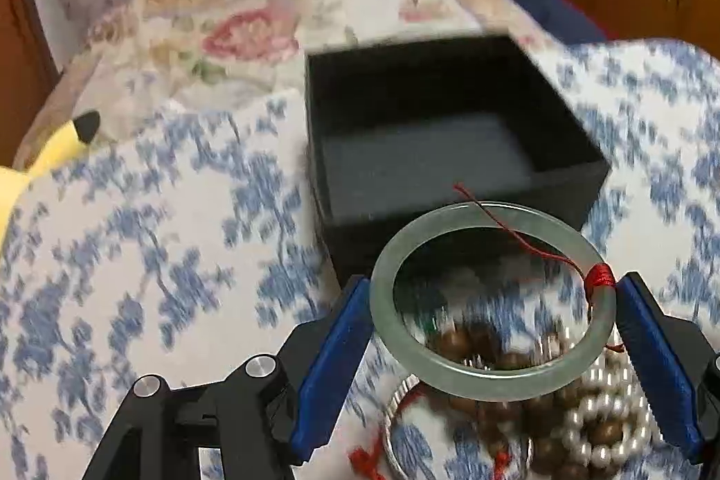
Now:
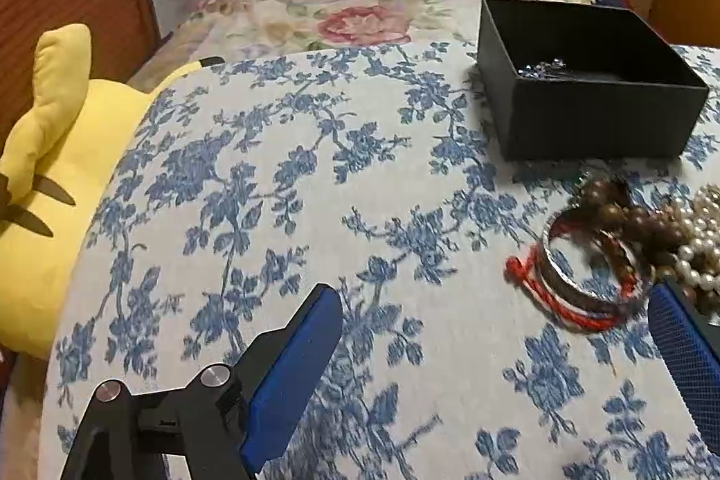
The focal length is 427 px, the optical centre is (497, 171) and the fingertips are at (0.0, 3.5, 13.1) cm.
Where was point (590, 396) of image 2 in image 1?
out of view
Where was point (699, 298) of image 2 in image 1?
[592, 475]
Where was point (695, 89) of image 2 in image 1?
[590, 166]
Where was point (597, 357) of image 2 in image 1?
out of view
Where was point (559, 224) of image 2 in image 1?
[410, 391]
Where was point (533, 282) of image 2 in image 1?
[382, 477]
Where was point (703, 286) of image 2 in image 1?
[597, 463]
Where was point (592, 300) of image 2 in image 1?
out of view
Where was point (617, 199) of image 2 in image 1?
[480, 352]
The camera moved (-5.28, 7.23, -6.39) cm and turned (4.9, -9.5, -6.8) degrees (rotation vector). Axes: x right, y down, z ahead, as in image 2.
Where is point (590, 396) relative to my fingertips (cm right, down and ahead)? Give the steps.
In image 1: out of view, so can't triangulate
Depth ~ 15.1 cm
Right of the camera ~ 3.8 cm
Down from the camera ~ 9.0 cm
From the fingertips = (right, down, depth) - fingertips = (3.8, 9.0, 15.1) - (0.0, 3.5, 13.1) = (3.8, 5.5, 2.0) cm
Between the fingers? no
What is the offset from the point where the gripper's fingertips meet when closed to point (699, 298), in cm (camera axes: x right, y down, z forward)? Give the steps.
In image 1: (592, 475)
Lens distortion: too large to triangulate
Depth ~ 18.1 cm
Right of the camera ~ 9.7 cm
Down from the camera ~ 6.0 cm
From the fingertips = (right, down, depth) - fingertips = (9.7, 6.0, 18.1) - (0.0, 3.5, 13.1) = (9.7, 2.5, 5.0) cm
Between the fingers? no
